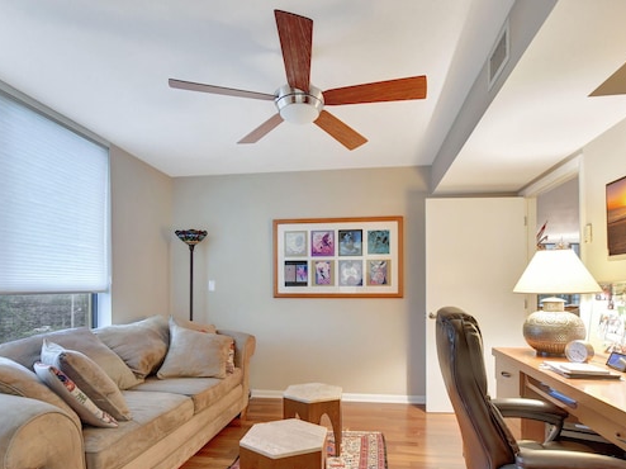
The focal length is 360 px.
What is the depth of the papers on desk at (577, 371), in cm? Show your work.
Opposite edges: (545, 368), (618, 373)
Actual size: about 33.3 cm
Size in pixels = sqrt((618 - 545)^2 + (373 - 368)^2) = 73 px
Depth = focal length * actual size / size in pixels = 360 * 33.3 / 73 = 164.2 cm
